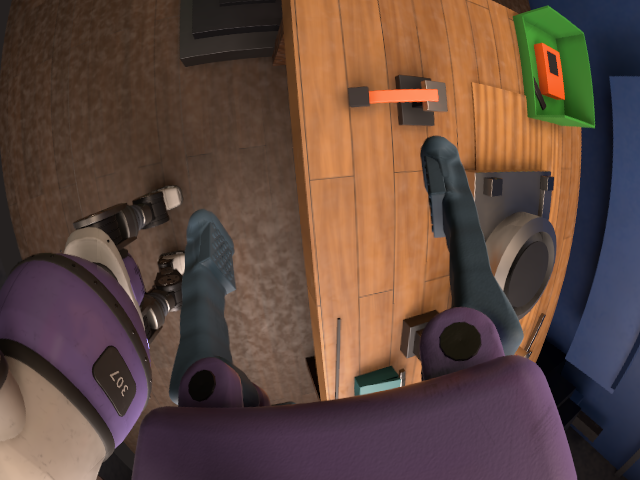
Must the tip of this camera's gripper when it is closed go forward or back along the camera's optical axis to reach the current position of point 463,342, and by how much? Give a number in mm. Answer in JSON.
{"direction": "back", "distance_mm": 82}

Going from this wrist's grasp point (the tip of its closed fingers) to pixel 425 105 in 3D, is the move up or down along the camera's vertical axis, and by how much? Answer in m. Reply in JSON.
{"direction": "up", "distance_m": 0.282}

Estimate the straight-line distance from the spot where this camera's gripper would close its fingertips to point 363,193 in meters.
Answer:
0.574

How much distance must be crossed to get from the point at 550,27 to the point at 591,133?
1358 mm

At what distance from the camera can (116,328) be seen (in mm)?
391

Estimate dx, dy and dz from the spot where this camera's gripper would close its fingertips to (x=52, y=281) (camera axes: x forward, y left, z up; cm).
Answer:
(18.1, 43.6, -8.9)

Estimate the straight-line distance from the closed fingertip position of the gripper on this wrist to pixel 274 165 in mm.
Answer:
1268

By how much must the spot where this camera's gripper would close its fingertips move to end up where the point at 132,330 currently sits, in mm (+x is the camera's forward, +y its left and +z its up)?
(298, 349, -191)

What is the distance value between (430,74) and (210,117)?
99.1cm

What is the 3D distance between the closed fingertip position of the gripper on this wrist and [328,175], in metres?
0.537

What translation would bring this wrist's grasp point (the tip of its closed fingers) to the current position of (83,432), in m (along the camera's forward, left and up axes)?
(0.099, 0.332, -0.293)

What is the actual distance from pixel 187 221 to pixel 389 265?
3.326 feet

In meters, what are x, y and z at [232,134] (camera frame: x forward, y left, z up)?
(1.240, 0.414, 0.500)

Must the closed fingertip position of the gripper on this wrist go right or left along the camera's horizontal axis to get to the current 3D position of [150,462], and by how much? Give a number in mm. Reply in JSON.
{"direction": "left", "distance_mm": 34}

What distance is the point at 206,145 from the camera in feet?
4.011

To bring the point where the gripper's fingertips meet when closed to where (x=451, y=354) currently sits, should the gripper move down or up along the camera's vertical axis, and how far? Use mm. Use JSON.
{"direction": "down", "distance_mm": 45}

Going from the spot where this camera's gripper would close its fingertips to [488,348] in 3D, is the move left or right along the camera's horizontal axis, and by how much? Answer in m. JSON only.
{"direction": "right", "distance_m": 0.036}

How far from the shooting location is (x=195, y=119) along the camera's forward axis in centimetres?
117.1

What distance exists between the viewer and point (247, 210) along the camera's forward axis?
1366mm

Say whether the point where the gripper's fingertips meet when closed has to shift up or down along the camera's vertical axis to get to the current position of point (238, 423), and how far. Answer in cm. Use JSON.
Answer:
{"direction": "down", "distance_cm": 5.5}
